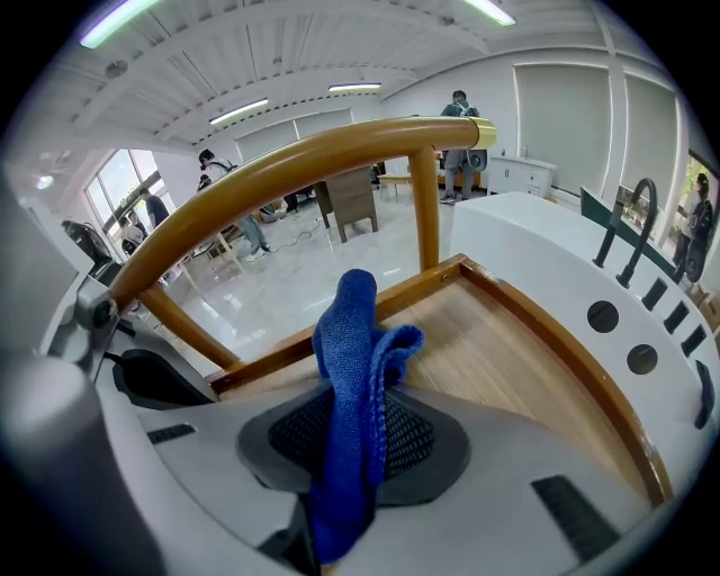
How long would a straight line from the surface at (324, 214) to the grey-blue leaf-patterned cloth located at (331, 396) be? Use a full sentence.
This image doesn't seem to have a grey-blue leaf-patterned cloth in it.
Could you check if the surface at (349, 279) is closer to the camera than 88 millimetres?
No
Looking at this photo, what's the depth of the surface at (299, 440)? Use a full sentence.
The camera's distance to the surface at (299, 440) comes out to 64 millimetres.
